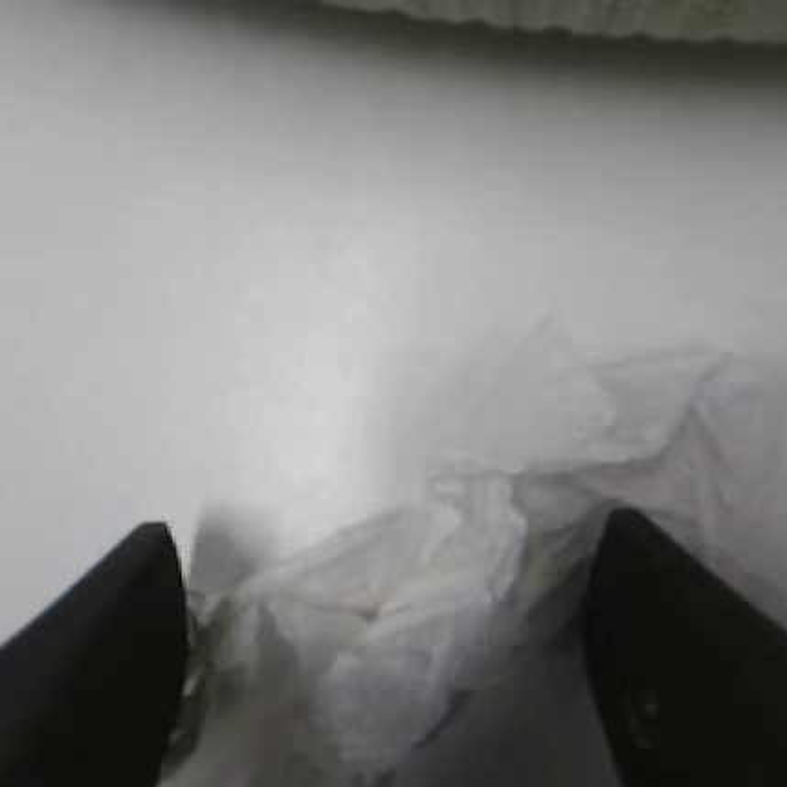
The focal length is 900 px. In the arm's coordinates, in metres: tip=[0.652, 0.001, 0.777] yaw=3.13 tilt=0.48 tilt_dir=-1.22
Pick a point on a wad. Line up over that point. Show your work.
Wad: at (433, 589)
Where the gripper would land: (391, 595)
Error right in the image ≈ 0.006 m
Error up in the image ≈ 0.002 m
Image right, in the arm's axes = (cos(yaw), sin(yaw)) = (cos(3.13), sin(3.13)) = (-1.000, 0.012)
Image up, in the arm's axes = (-sin(yaw), cos(yaw)) = (-0.012, -1.000)
Move = error right × image right + error up × image up = 0.006 × (-1.000, 0.012) + 0.002 × (-0.012, -1.000) = (-0.006, -0.002) m
Target = tip + move = (0.652, 0.001) + (-0.006, -0.002) = (0.646, -0.001) m
Distance to move = √((-0.006)² + (-0.002)²) = 0.006 m
Already lined up (within 0.02 m)? 0.006 < 0.02, so yes
